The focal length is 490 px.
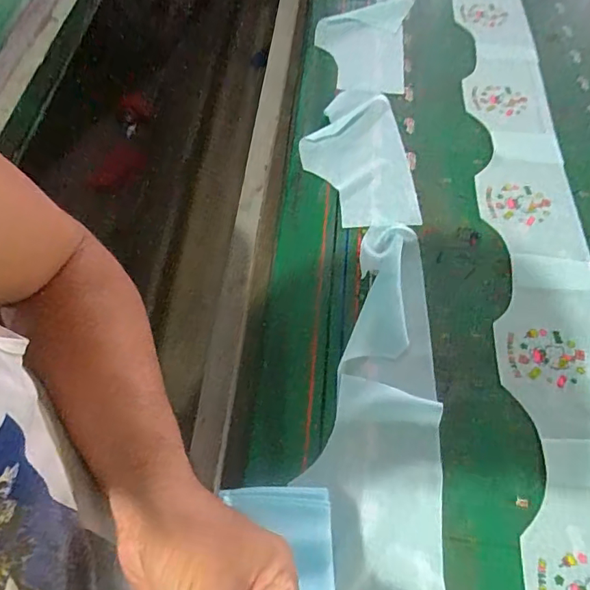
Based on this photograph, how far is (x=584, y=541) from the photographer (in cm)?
49.0

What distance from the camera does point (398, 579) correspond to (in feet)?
1.517

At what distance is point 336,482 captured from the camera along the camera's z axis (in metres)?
0.504

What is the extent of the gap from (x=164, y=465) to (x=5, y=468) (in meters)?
0.094

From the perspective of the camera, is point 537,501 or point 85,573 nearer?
point 85,573

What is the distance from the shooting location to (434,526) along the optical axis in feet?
1.591

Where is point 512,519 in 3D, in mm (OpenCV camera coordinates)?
(216, 223, 493)

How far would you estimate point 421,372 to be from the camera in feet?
1.842

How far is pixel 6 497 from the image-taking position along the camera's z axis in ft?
0.815

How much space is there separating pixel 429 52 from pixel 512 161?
34.6 centimetres

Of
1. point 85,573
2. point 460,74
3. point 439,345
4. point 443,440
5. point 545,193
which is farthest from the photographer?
point 460,74

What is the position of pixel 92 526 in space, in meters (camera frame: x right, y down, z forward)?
(-0.133, 0.152, 0.321)

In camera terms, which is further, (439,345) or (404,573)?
(439,345)

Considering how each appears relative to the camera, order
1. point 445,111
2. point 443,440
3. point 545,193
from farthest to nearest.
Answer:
point 445,111 > point 545,193 > point 443,440

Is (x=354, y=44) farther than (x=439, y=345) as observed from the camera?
Yes

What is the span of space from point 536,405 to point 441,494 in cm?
15.9

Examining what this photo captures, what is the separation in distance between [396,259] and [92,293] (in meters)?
0.369

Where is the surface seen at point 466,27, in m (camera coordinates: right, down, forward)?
(0.344, -0.538, 0.984)

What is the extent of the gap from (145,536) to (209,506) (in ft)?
0.133

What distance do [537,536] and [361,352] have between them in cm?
24.9

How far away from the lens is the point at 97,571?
0.312 metres

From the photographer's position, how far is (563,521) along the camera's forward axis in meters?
0.497

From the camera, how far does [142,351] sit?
37.8 cm
